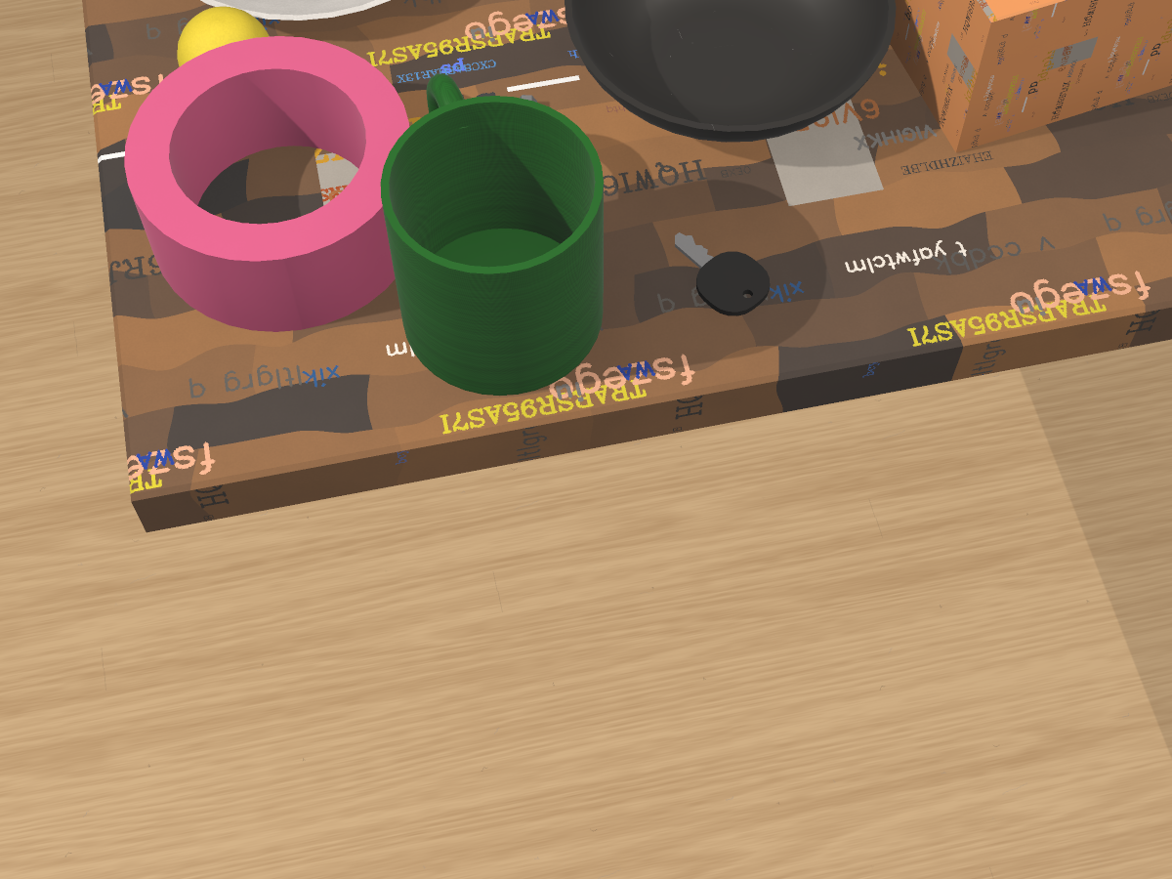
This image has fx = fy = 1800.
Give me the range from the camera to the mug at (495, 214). around 0.719 m
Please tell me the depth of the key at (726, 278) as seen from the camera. around 0.715 m
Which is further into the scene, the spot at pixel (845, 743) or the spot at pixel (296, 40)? the spot at pixel (845, 743)
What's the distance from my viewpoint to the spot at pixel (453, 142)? around 0.674 m
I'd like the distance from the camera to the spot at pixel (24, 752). around 1.574 m
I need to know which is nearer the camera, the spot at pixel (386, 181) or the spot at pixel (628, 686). the spot at pixel (386, 181)
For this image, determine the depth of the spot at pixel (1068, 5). around 0.690 m
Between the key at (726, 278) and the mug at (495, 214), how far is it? around 0.096 m
